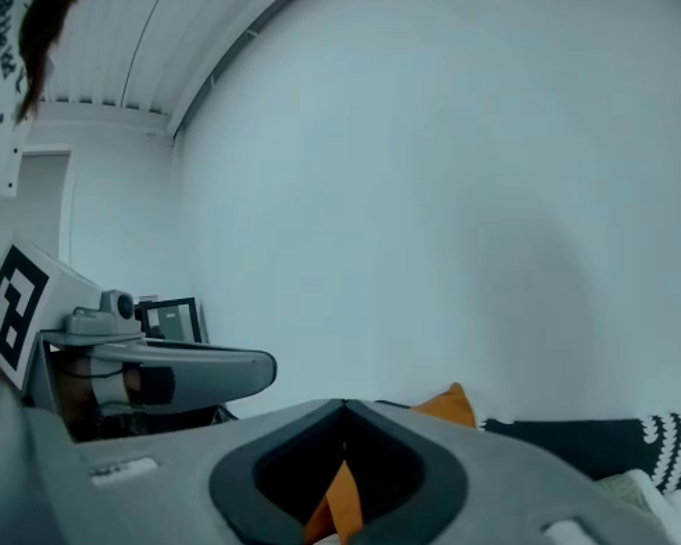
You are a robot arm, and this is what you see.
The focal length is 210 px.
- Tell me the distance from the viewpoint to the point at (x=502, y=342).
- ~0.363 m.
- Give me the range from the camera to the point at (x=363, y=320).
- ~0.565 m.
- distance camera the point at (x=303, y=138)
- ~0.674 m.
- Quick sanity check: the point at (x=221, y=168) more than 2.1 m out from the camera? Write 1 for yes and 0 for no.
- 0
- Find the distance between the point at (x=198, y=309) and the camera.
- ~1.342 m.
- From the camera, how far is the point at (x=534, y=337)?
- ~0.324 m.
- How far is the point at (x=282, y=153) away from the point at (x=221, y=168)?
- ~0.549 m.
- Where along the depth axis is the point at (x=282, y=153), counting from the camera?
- ~0.737 m.
